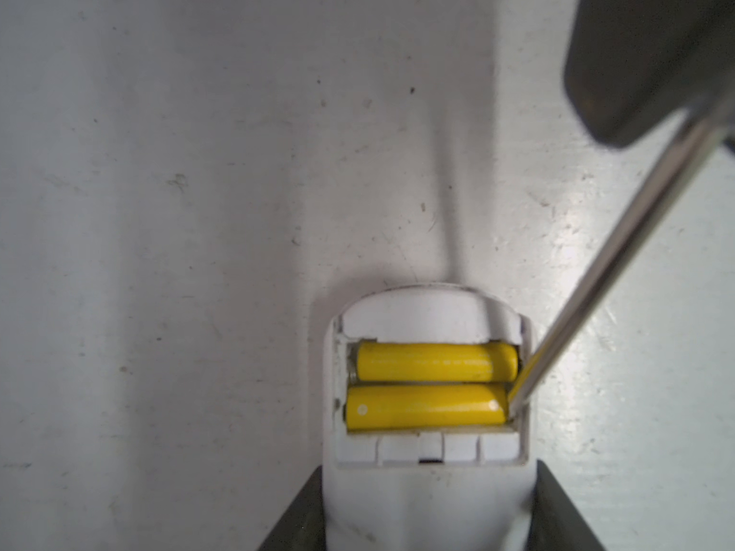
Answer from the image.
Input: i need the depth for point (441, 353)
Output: about 0.074 m
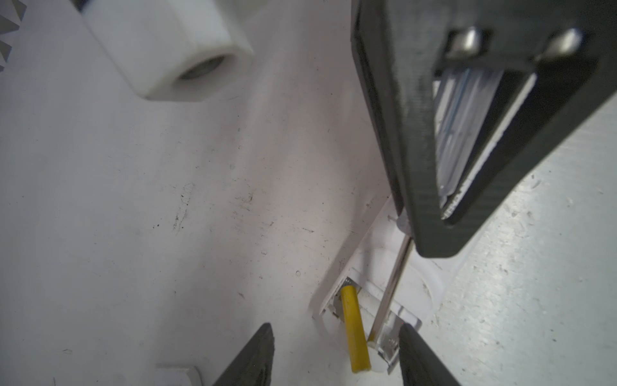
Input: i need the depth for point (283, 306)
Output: about 0.154 m
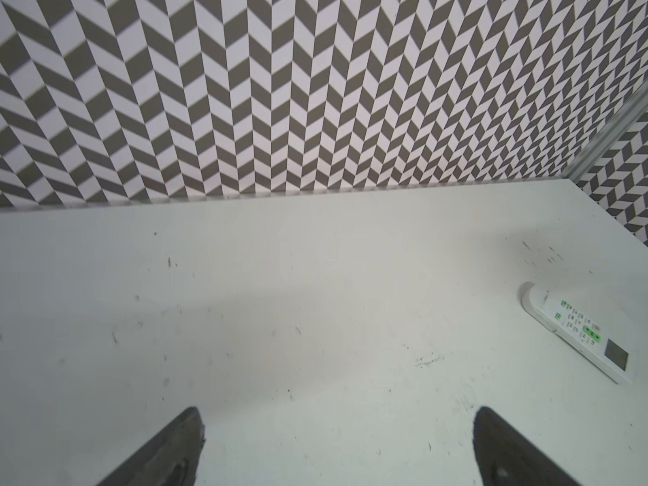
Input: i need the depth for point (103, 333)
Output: about 0.276 m
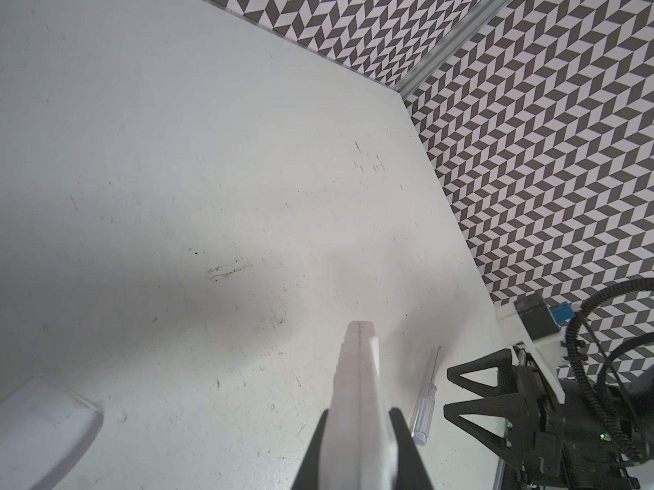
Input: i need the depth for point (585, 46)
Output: about 0.520 m
